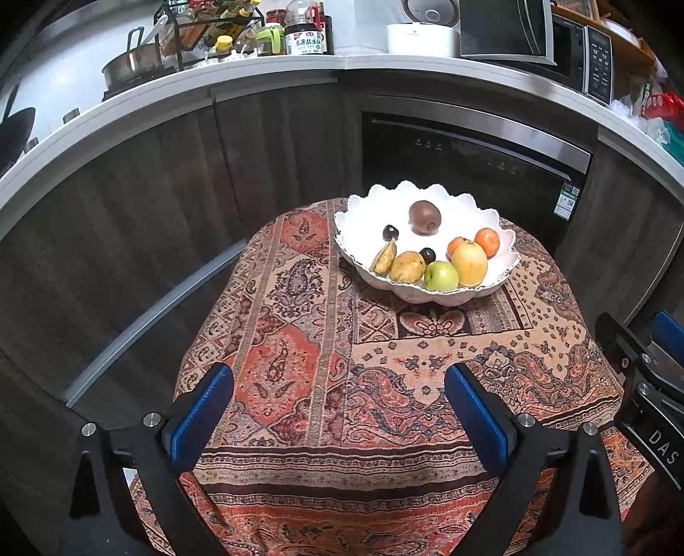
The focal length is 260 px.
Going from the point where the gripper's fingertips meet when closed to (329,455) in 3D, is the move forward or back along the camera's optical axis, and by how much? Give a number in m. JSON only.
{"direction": "forward", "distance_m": 0.085}

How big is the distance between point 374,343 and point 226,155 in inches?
17.12

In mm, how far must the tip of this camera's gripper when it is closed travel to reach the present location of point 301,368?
170

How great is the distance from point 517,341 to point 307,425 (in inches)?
11.12

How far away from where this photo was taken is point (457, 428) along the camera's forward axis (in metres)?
0.223

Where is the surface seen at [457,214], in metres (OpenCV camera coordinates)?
(0.221, -0.141, 0.438)

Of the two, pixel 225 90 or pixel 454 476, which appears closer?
pixel 454 476

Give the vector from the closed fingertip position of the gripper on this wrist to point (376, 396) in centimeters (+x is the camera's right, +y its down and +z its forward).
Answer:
(4.0, 7.7, 12.9)

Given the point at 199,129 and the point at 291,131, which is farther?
the point at 291,131

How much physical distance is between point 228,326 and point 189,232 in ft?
0.795

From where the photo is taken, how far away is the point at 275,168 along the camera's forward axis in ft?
1.784

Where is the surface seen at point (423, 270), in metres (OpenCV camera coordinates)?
(0.111, -0.026, 0.330)

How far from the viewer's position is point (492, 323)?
315 millimetres

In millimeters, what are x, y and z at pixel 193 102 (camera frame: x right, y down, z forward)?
(-251, -325, 314)

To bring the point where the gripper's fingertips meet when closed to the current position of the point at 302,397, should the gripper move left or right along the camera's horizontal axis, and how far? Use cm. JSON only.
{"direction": "left", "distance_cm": 3.9}

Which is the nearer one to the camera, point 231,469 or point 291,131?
point 231,469

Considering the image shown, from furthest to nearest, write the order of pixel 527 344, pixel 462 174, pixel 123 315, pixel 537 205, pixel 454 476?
pixel 462 174
pixel 537 205
pixel 123 315
pixel 527 344
pixel 454 476

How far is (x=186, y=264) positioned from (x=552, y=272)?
2.355 feet

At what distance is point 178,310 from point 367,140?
651 mm

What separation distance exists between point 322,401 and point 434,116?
24.60 inches

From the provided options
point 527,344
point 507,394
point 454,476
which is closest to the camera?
point 454,476

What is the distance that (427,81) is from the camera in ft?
1.445

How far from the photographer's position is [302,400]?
260 mm

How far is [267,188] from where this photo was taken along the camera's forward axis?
55.4cm

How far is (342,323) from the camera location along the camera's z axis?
33.1 centimetres

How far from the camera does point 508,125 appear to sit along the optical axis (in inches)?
15.46

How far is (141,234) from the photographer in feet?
1.178
